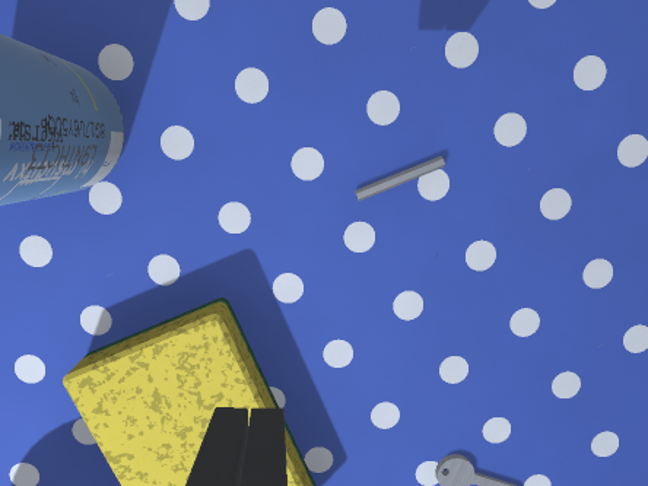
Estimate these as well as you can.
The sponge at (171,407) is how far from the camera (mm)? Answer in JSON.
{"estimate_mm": 213}
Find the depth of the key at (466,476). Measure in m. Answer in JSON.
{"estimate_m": 0.25}
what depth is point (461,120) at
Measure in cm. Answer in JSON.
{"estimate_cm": 23}
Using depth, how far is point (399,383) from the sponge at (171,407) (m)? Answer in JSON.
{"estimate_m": 0.11}
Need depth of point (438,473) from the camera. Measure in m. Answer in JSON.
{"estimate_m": 0.25}
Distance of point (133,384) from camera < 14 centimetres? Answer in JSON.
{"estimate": false}
